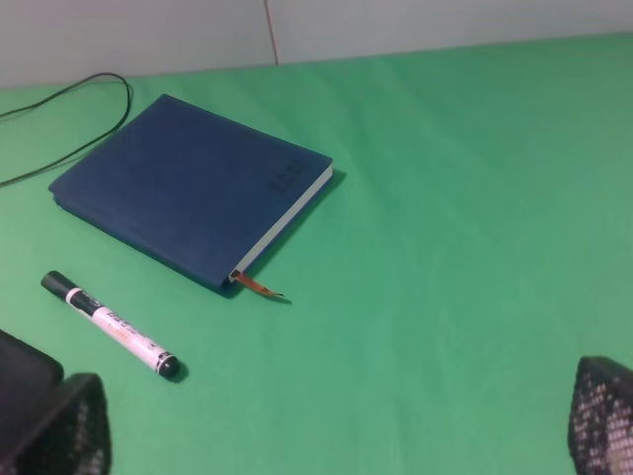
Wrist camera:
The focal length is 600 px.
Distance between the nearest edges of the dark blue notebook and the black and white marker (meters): 0.051 m
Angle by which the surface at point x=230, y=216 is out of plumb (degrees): 89 degrees
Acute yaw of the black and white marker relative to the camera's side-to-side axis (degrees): 38 degrees
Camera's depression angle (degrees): 47 degrees
